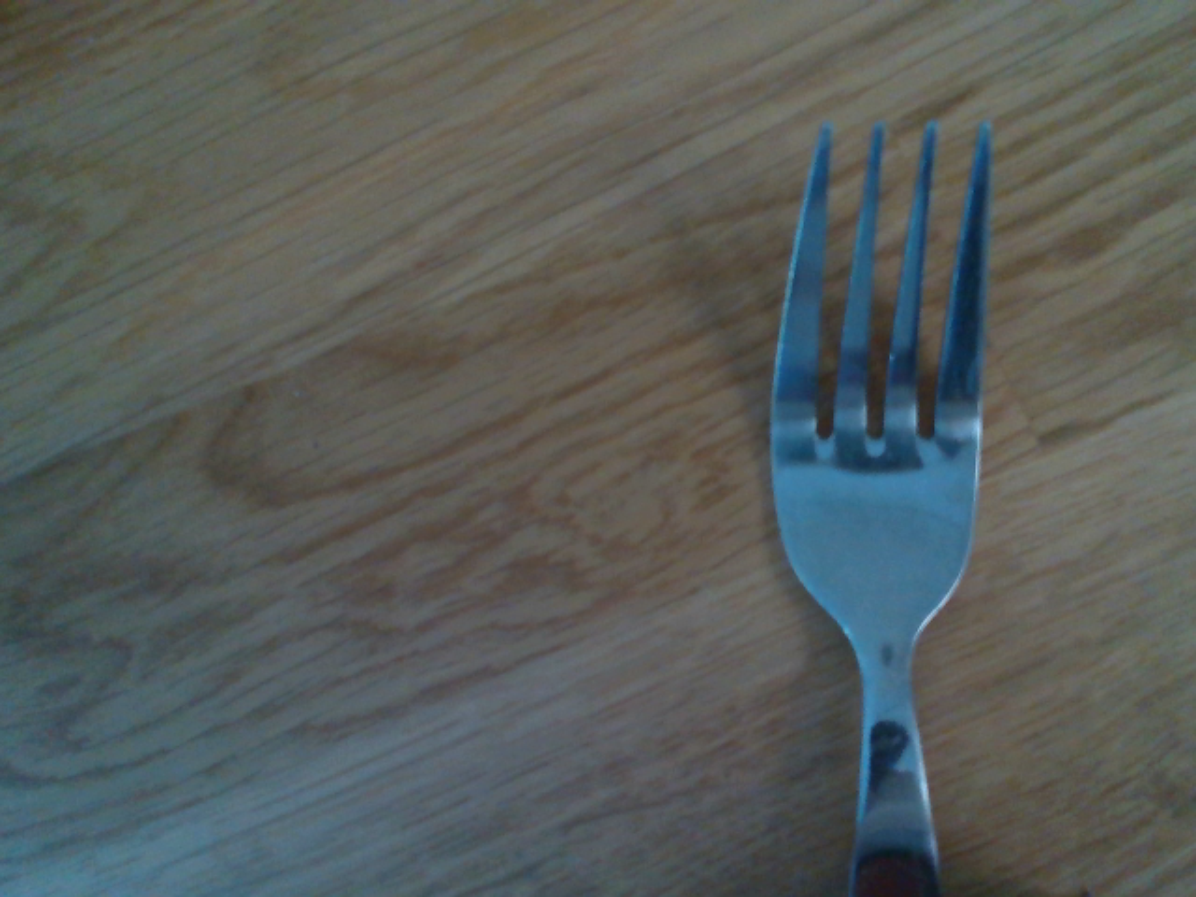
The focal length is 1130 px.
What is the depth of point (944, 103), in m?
0.159
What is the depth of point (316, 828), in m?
0.148
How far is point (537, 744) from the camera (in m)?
0.149
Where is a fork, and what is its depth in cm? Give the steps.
Pixel: (873, 512)
Edge pixels: (776, 504), (974, 512)
Size in pixels = √((974 − 776)² + (512 − 504)²) = 198 px
Real size ≈ 2.6 cm
Distance from the camera = focal length × real size / size in pixels = 1130 × 2.6 / 198 = 14.8 cm
